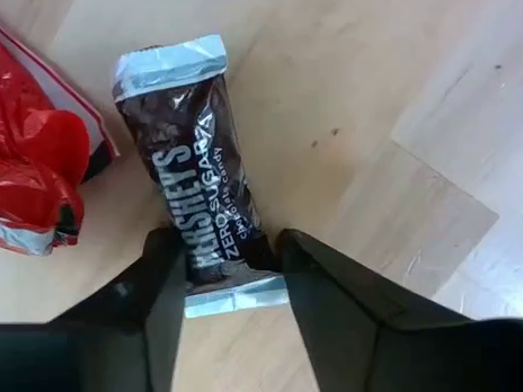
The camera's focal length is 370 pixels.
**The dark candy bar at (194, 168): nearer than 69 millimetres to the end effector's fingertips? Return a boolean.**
true

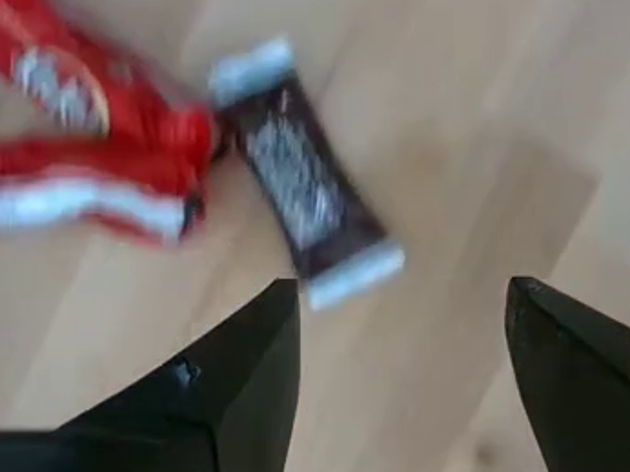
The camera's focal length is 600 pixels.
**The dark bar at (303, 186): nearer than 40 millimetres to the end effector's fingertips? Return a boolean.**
false

